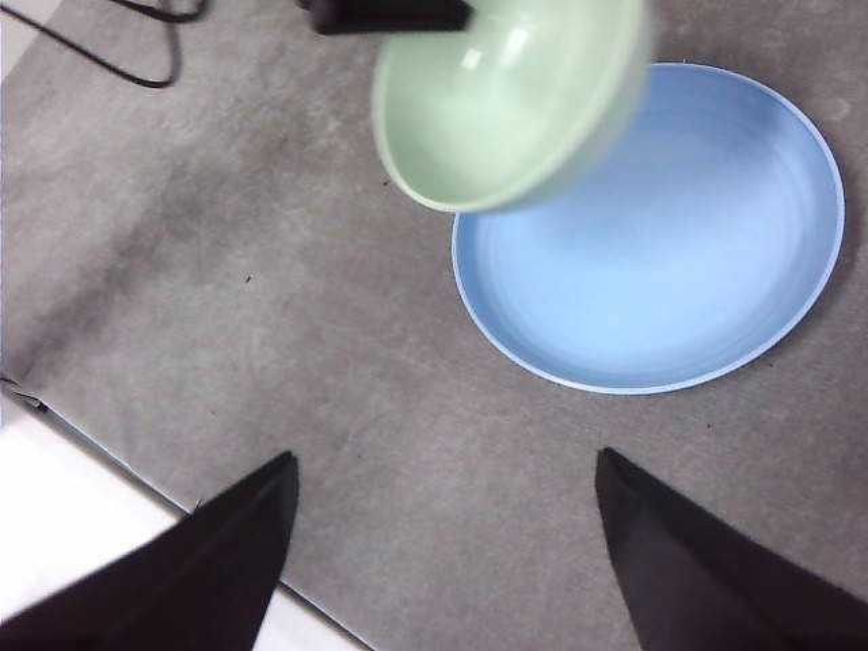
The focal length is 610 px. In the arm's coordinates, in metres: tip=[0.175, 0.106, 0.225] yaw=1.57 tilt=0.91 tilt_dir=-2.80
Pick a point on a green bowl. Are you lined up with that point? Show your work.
Green bowl: pixel (498, 109)
Going straight down, the gripper lands at: (614, 568)
Offset right in the image ≈ -0.015 m
Offset up in the image ≈ 0.197 m
Image right, in the arm's axes = (cos(yaw), sin(yaw)) = (cos(1.57), sin(1.57)) = (0.001, 1.000)
Image up, in the arm's axes = (-sin(yaw), cos(yaw)) = (-1.000, 0.001)
Move = offset right × image right + offset up × image up = -0.015 × (0.001, 1.000) + 0.197 × (-1.000, 0.001) = (-0.197, -0.015) m
Goal = tip + move = (0.175, 0.106) + (-0.197, -0.015) = (-0.022, 0.091) m
Length of the move = √((-0.197)² + (-0.015)²) = 0.198 m
Lined up (within 0.02 m)? 0.198 ≥ 0.02, so no
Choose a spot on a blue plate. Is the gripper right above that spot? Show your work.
Blue plate: pixel (661, 274)
Going straight down, the gripper lands at: (614, 568)
Offset right in the image ≈ 0.044 m
Offset up in the image ≈ 0.147 m
Image right, in the arm's axes = (cos(yaw), sin(yaw)) = (cos(1.57), sin(1.57)) = (0.001, 1.000)
Image up, in the arm's axes = (-sin(yaw), cos(yaw)) = (-1.000, 0.001)
Move = offset right × image right + offset up × image up = 0.044 × (0.001, 1.000) + 0.147 × (-1.000, 0.001) = (-0.147, 0.044) m
Goal = tip + move = (0.175, 0.106) + (-0.147, 0.044) = (0.028, 0.150) m
Length of the move = √((-0.147)² + 0.044²) = 0.153 m
Lined up (within 0.02 m)? 0.153 ≥ 0.02, so no
